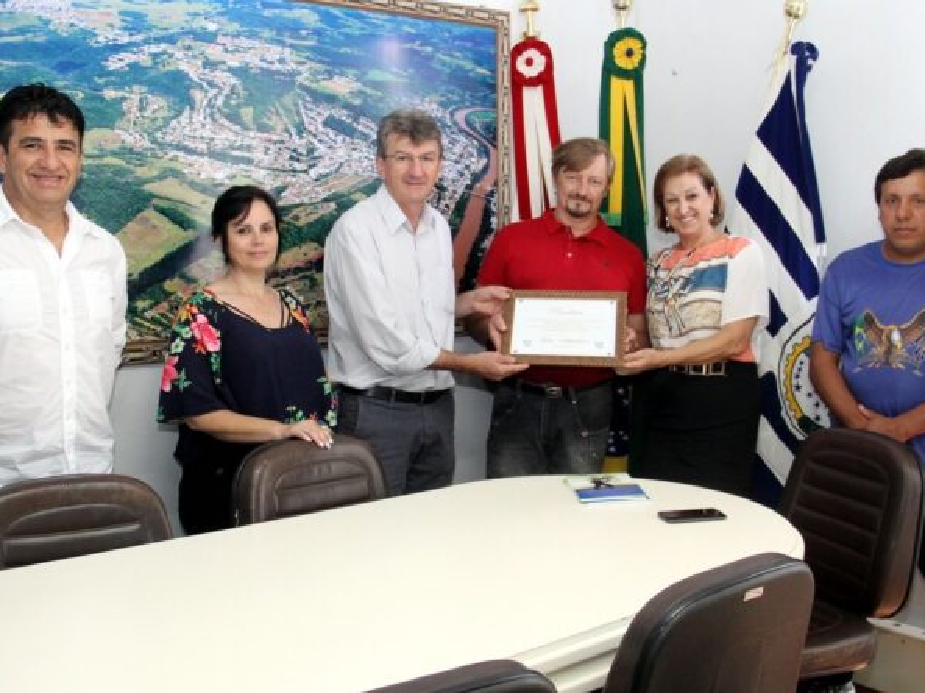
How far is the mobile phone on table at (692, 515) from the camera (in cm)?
236.5
